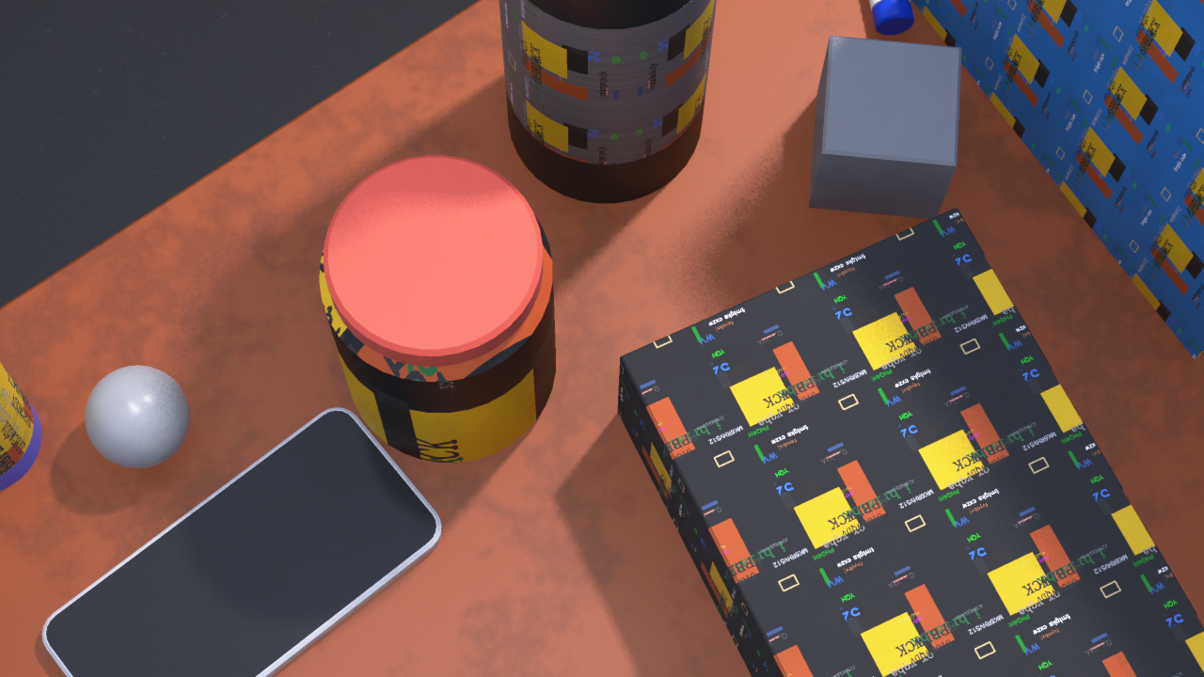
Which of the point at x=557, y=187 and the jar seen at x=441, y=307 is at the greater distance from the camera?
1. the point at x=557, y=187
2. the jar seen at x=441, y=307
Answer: 1. the point at x=557, y=187
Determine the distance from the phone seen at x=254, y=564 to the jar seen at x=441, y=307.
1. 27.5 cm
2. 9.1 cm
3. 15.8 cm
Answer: 3. 15.8 cm
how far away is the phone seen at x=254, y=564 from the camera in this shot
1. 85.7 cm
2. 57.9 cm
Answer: 1. 85.7 cm
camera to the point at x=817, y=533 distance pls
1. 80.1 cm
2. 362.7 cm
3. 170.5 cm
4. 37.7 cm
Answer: 1. 80.1 cm
